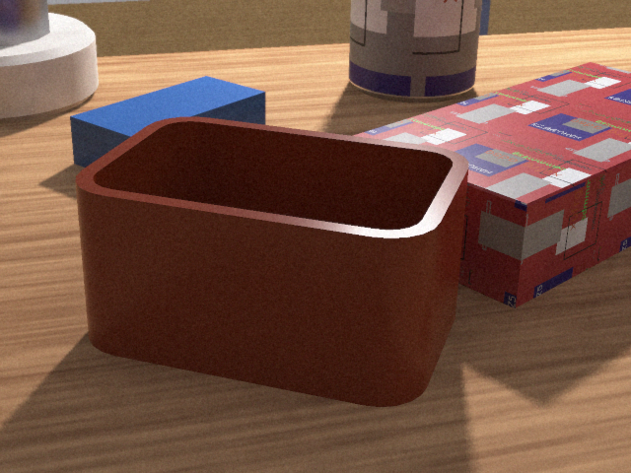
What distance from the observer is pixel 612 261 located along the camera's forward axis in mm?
397

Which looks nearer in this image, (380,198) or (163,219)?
(163,219)

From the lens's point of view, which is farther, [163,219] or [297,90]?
[297,90]

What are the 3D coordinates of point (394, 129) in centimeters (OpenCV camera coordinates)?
(3.2, -4.3, 41.0)

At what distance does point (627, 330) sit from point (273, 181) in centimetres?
13.3

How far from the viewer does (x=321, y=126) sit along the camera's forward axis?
53.5cm

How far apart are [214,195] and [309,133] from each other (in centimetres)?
4.5

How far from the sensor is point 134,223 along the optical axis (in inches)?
12.01

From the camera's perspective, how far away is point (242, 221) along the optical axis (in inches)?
11.54

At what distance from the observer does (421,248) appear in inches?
11.27

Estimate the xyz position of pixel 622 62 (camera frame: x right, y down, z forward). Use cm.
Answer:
(19.8, -11.2, 66.1)

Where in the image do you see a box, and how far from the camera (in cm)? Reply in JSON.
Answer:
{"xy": [537, 177], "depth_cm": 36.6}

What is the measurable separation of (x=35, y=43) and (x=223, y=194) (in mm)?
216

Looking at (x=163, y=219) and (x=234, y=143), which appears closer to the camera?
(x=163, y=219)

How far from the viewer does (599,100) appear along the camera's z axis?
1.482ft

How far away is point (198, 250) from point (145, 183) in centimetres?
6.3

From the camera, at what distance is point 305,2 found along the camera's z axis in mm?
4930

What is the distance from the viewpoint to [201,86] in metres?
0.517
